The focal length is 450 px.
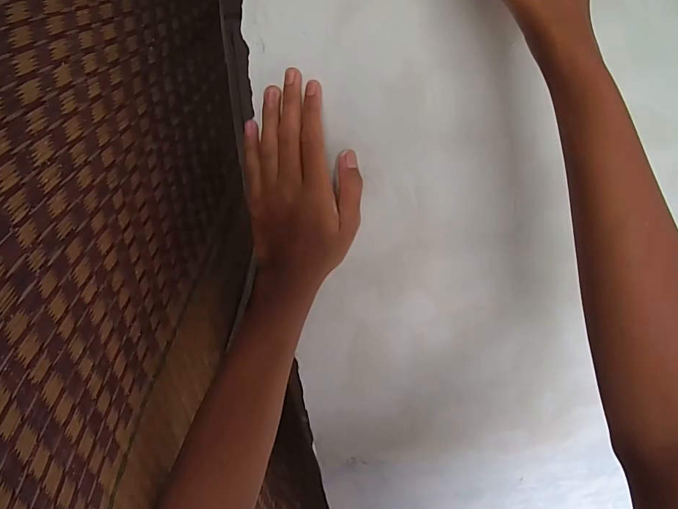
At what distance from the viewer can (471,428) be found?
1.729ft

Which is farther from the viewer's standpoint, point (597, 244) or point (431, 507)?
point (431, 507)

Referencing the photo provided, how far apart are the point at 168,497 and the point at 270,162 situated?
0.931ft

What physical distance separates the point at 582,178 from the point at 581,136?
2.4 cm

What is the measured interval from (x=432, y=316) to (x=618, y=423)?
0.233 meters

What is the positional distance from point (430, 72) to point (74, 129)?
0.859 feet

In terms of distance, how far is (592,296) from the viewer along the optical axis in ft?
0.760

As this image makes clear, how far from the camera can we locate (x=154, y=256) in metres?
0.362

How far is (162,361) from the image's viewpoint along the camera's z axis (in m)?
0.363

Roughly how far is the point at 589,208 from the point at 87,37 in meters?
0.335

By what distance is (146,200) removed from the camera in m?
0.349

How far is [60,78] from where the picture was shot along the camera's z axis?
220 mm

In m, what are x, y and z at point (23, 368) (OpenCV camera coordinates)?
(-0.163, 0.057, 0.182)

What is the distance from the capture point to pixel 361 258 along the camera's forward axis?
0.418 meters

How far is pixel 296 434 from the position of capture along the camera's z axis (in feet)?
2.565

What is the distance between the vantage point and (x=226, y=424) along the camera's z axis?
1.097 ft

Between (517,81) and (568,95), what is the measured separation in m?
0.121

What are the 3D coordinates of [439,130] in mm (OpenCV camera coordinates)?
(81, -101, 349)

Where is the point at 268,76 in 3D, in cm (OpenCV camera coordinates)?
(-5.8, -14.2, 33.6)
